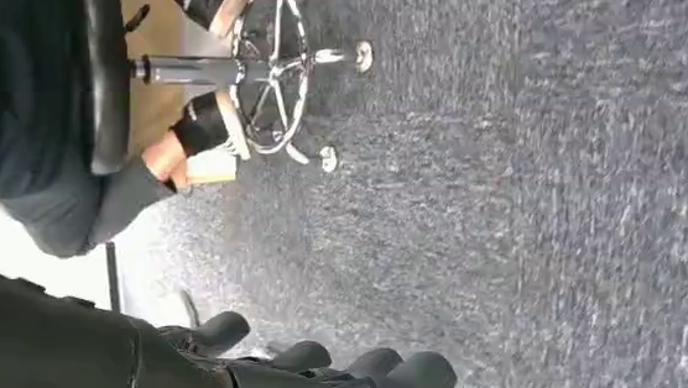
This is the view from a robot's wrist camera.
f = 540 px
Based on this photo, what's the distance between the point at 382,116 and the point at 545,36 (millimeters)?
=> 333mm
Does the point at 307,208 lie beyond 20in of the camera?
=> Yes
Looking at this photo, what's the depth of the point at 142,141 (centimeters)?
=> 110.9cm
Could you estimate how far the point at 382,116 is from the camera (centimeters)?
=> 95.6cm
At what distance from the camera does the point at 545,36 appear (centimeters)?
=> 68.1cm
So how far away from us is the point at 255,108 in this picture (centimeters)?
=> 123.7cm
